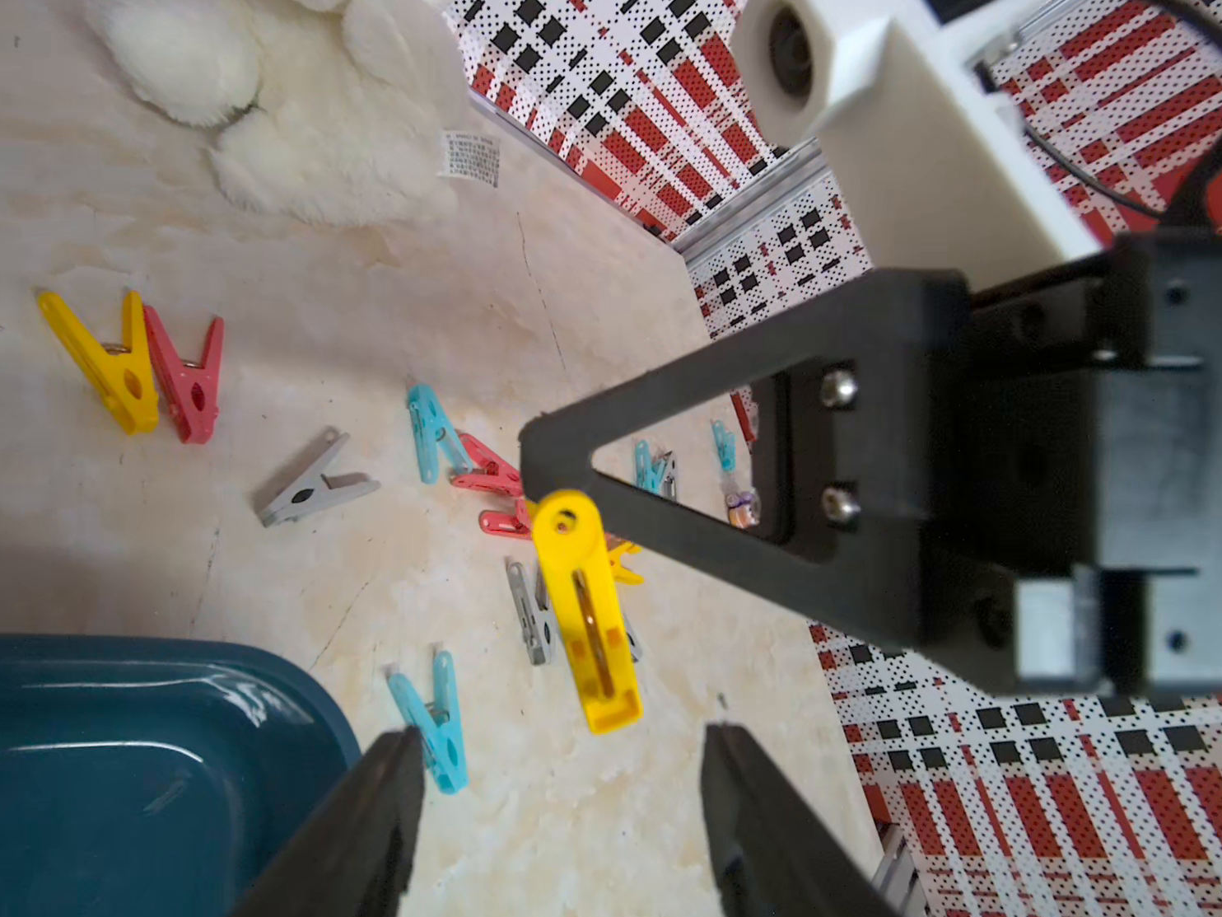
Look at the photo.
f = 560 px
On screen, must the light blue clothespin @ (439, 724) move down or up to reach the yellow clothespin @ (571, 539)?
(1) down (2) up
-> 2
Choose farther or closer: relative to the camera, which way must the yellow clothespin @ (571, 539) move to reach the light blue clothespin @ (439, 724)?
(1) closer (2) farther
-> 2
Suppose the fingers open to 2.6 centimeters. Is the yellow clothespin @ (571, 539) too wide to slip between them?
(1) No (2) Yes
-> 1
